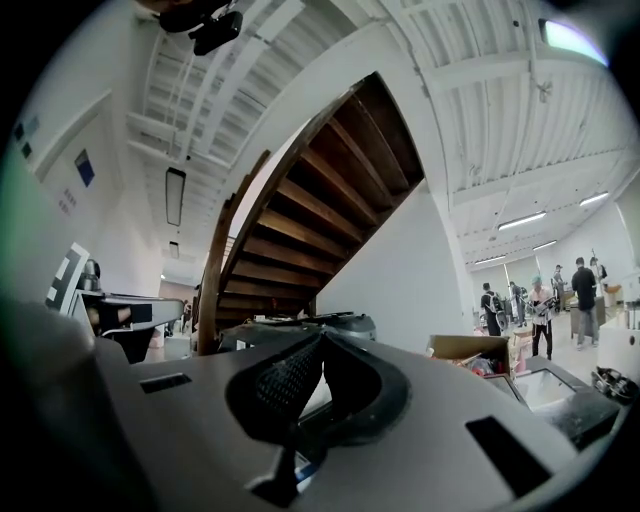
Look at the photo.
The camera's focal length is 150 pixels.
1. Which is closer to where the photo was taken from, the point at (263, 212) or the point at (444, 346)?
point at (444, 346)
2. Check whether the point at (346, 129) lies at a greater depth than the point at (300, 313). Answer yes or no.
no
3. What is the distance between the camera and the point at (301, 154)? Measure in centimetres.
92.4
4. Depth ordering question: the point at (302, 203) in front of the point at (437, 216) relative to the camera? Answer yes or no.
yes
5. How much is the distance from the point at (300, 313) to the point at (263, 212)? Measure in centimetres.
185.7
